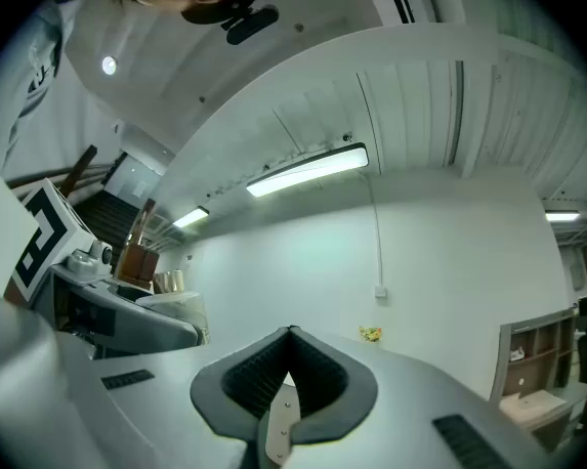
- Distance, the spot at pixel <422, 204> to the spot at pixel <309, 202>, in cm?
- Around 121.7 centimetres.
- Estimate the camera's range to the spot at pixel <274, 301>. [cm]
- Around 153.8 centimetres.
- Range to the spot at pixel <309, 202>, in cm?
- Around 189.2 centimetres.
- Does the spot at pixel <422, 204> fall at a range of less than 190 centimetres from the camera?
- Yes.
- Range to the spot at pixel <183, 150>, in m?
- Around 1.441 metres.
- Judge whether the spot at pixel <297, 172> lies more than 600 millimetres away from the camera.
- Yes.
